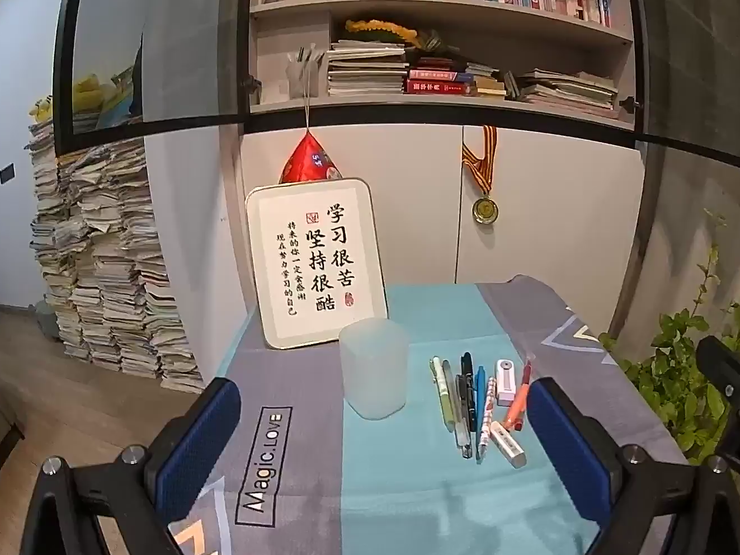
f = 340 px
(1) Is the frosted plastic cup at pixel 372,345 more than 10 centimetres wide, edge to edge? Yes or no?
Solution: No.
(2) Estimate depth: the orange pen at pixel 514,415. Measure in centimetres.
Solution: 35.6 centimetres.
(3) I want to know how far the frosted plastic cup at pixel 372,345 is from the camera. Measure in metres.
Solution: 0.357 metres.
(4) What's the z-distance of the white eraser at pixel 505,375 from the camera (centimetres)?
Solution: 41.5 centimetres.
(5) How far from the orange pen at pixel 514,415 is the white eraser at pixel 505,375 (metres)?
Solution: 0.069 metres.
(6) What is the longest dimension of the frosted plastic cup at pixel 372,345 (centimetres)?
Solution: 11.6 centimetres.
